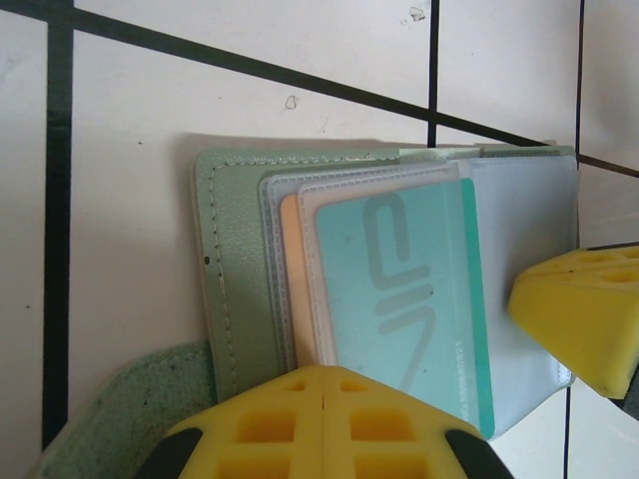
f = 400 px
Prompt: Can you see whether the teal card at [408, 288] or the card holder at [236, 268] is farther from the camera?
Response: the teal card

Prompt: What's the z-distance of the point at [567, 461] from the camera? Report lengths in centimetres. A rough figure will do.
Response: 18cm

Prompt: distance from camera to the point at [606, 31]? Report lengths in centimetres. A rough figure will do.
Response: 19cm

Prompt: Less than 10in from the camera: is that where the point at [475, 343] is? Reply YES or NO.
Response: YES

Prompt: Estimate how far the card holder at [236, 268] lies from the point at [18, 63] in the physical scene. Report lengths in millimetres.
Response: 53mm

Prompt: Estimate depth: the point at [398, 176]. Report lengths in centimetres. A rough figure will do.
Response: 10cm

